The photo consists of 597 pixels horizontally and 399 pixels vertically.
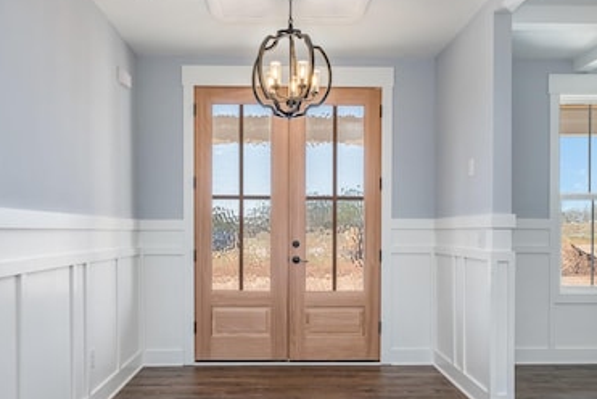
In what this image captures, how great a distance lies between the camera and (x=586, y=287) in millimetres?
5291

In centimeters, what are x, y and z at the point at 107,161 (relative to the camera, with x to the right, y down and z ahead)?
(-128, -25, 420)

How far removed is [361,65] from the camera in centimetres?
527

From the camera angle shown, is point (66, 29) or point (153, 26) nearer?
point (66, 29)

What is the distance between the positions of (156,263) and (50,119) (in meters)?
2.21

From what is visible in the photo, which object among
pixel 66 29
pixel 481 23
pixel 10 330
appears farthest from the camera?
pixel 481 23

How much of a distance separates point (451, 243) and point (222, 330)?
78.6 inches

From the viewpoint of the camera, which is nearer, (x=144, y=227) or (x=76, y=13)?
(x=76, y=13)

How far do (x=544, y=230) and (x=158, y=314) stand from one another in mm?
3296

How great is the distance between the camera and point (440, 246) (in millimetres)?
5004

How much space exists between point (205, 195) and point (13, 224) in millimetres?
2673

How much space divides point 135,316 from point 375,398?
2029mm

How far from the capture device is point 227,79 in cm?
522

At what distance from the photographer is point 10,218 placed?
254 cm

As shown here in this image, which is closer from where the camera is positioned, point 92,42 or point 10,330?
point 10,330

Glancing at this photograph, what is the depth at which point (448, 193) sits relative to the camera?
4838 millimetres

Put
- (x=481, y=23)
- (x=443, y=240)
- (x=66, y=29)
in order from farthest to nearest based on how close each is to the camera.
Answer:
(x=443, y=240) > (x=481, y=23) > (x=66, y=29)

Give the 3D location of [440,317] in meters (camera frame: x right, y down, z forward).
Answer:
(1.15, 0.96, 5.00)

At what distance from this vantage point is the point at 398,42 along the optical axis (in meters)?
4.84

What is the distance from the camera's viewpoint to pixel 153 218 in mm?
5162

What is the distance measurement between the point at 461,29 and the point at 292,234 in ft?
6.66

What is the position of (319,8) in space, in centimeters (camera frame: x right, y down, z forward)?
(13, -120, 404)

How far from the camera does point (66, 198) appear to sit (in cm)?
336
